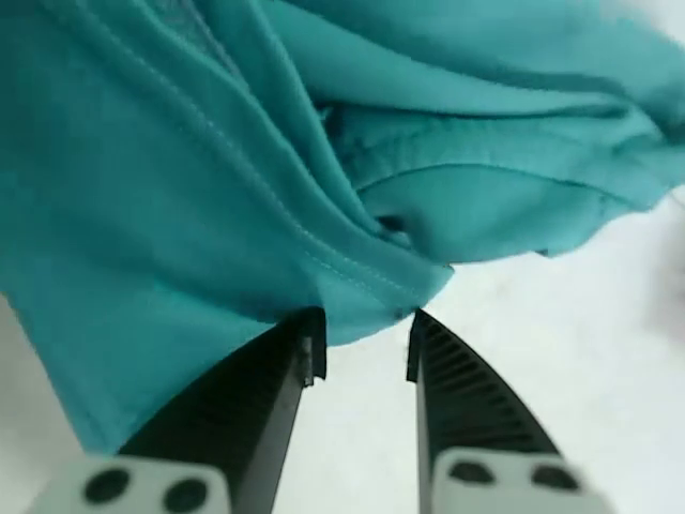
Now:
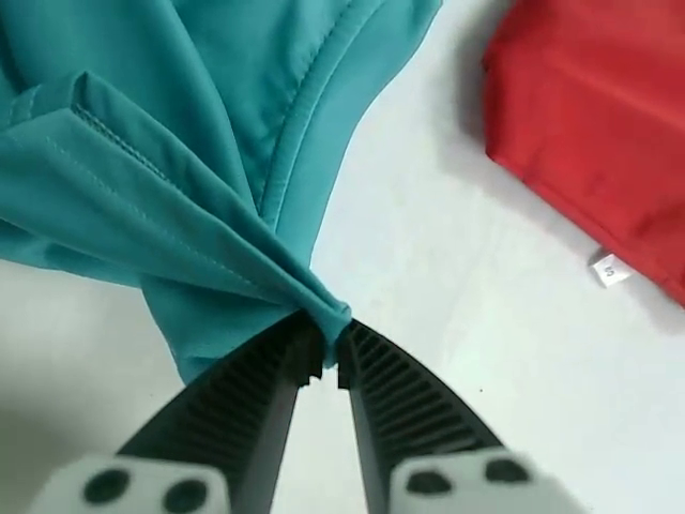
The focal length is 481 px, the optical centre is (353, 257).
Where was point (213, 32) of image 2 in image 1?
[377, 144]
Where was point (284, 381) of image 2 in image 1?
on the gripper
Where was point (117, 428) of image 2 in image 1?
hidden
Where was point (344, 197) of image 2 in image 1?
[501, 334]
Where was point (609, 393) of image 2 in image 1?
out of view
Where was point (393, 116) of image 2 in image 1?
[601, 250]
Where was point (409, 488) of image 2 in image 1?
on the gripper
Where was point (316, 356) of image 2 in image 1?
on the gripper
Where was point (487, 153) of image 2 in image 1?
out of view
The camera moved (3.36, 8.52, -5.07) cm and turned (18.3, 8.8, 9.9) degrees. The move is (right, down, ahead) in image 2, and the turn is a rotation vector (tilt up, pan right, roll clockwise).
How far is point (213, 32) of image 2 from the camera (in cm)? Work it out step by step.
Match in image 1: (377, 144)
Lens distortion: small
Without the rotation = (377, 144) rotated by (-18.3, -8.8, -9.9) degrees = (297, 303)
Shift in y = 303 - 32 = 271 px
Pixels from centre = 303 - 257 = 46 px
Depth = (focal length · move down - pixels from centre · move ahead) / shift = (481 · 8.52 - 46 · (-5.07)) / 271 = (4098.12 - (-233.22)) / 271 = 4331.34 / 271 = 16.0 cm
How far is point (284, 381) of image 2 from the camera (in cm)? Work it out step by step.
Match in image 1: it moves with the camera, so can't triangulate
Depth ≈ 10.8 cm
